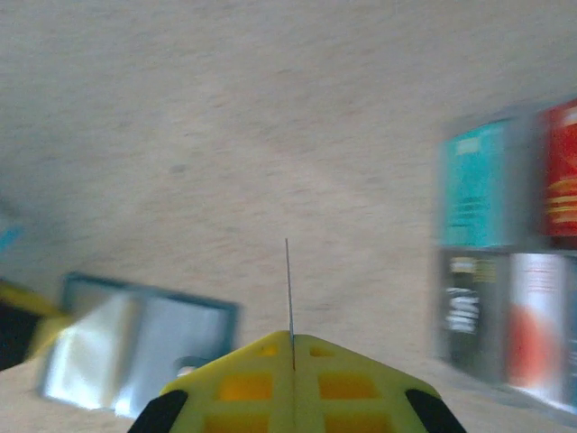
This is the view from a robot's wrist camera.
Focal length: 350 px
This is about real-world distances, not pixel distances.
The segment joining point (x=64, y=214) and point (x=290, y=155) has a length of 206 mm.
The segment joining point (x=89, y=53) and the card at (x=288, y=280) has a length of 274 mm.
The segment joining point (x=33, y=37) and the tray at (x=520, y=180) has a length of 427 mm.
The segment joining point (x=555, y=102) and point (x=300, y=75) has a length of 212 mm.
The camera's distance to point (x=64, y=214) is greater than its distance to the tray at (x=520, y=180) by 78 mm.
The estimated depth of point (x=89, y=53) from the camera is 320 mm.
